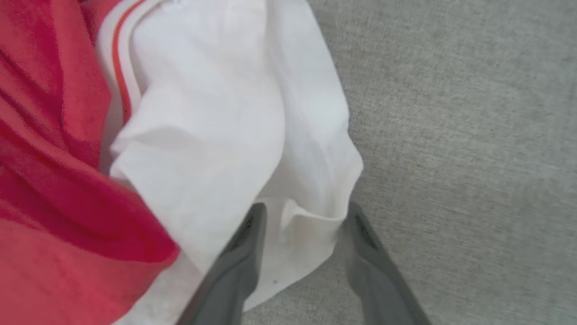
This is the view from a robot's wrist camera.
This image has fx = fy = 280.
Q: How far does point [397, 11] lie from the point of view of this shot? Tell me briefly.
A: Close to 11.4 cm.
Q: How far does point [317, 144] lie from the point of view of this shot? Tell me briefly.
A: Close to 10.9 cm.
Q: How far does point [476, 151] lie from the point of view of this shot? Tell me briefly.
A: Close to 10.9 cm.
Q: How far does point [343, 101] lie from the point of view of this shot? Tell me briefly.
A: Close to 11.1 cm.
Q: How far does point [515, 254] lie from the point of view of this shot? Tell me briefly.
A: Close to 10.9 cm.
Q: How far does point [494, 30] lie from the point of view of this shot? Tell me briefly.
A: Close to 11.0 cm.
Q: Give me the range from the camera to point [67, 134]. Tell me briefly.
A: Maybe 11.3 cm.
